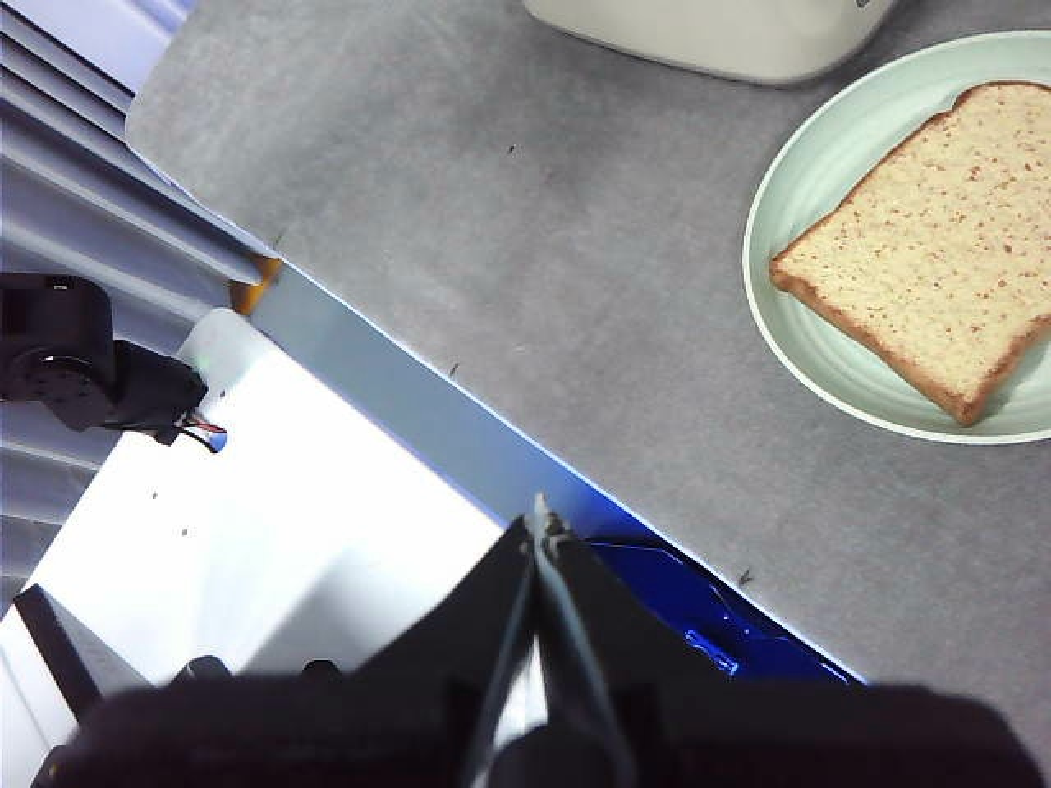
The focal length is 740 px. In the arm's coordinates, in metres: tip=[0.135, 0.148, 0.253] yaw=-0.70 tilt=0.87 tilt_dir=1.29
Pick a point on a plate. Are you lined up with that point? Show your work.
Plate: pixel (789, 329)
Where the gripper would land if it went straight down: (766, 639)
Offset right in the picture ≈ 0.031 m
Offset up in the picture ≈ 0.142 m
Picture right, in the arm's axes = (cos(yaw), sin(yaw)) = (cos(-0.70), sin(-0.70)) = (0.765, -0.644)
Picture up, in the arm's axes = (-sin(yaw), cos(yaw)) = (0.644, 0.765)
Move = offset right · picture right + offset up · picture up = 0.031 · (0.765, -0.644) + 0.142 · (0.644, 0.765) = (0.115, 0.089) m
Goal = tip + move = (0.135, 0.148) + (0.115, 0.089) = (0.250, 0.237) m
Length of the move = √(0.115² + 0.089²) = 0.145 m
Lined up (within 0.02 m)? 0.145 ≥ 0.02, so no
